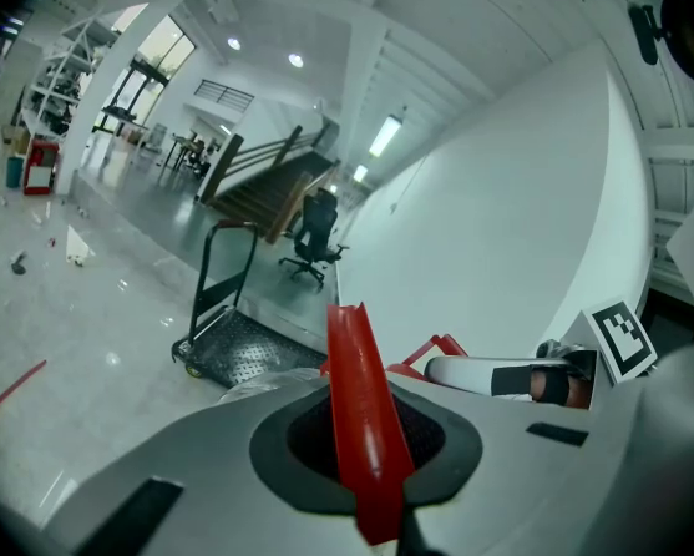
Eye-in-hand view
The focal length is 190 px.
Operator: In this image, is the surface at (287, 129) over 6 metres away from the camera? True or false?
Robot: False
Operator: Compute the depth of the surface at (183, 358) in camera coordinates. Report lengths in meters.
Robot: Estimated at 0.711 metres.
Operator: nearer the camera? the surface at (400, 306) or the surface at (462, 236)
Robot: The surface at (462, 236) is in front.
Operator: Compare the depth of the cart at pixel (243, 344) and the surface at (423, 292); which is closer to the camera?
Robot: The surface at (423, 292) is nearer.
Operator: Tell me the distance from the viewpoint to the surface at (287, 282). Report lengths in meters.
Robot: I'd say 1.952 metres.
